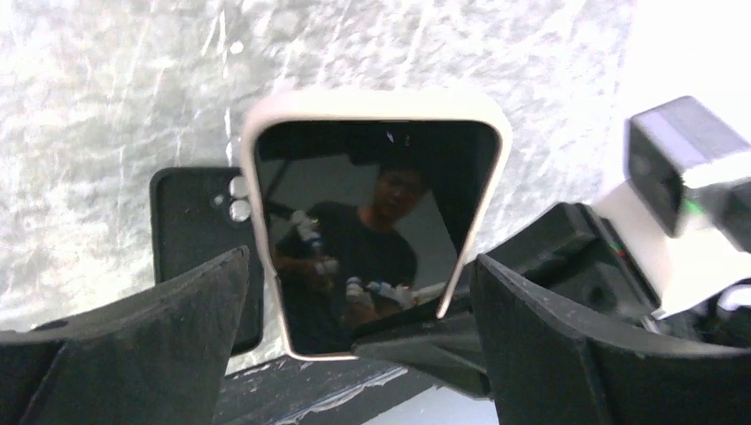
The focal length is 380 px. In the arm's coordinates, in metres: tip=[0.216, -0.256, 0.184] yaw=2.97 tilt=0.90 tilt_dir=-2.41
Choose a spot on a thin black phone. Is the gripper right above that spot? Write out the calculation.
Thin black phone: at (202, 226)
Spot straight below the gripper: (358, 259)
Offset right in the image ≈ -0.018 m
Offset up in the image ≈ -0.019 m, after correcting for the viewing angle (in raw pixels, the point is above the landing spot)
Image right, in the arm's axes = (cos(yaw), sin(yaw)) = (cos(2.97), sin(2.97)) = (-0.985, 0.171)
Image up, in the arm's axes = (-sin(yaw), cos(yaw)) = (-0.171, -0.985)
Move = offset right · image right + offset up · image up = -0.018 · (-0.985, 0.171) + (-0.019) · (-0.171, -0.985) = (0.021, 0.016) m
Goal = tip + move = (0.216, -0.256) + (0.021, 0.016) = (0.237, -0.240) m
Length of the move = √(0.021² + 0.016²) = 0.026 m
Lined up (within 0.02 m)? 0.026 ≥ 0.02, so no
